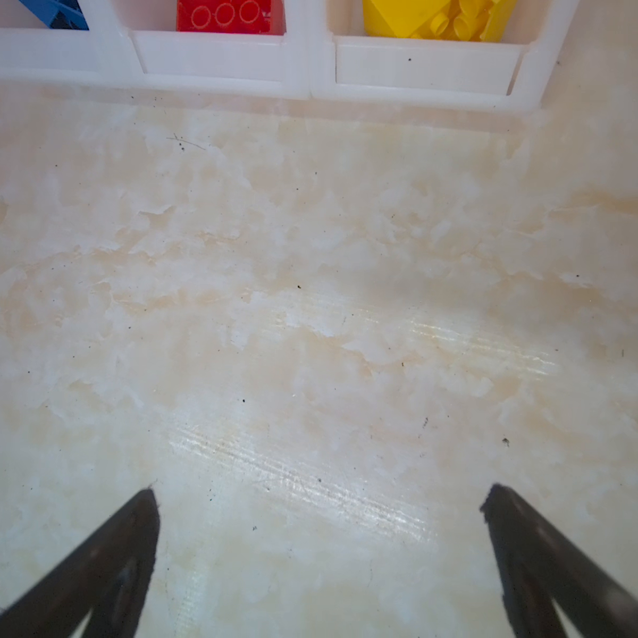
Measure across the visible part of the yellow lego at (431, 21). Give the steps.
Actual span ≈ 7.7 cm
Edges: (364, 21), (507, 21)
Span in the image = 507 - 364 = 143 px
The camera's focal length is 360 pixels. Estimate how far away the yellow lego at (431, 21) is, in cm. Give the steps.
Distance = focal length · actual span / span in the image = 360 · 7.7 / 143 = 19.4 cm
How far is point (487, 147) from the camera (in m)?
0.214
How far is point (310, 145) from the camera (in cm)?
23.4
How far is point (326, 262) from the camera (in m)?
0.230
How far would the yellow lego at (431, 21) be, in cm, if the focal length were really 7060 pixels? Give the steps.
Distance = focal length · actual span / span in the image = 7060 · 7.7 / 143 = 380.2 cm
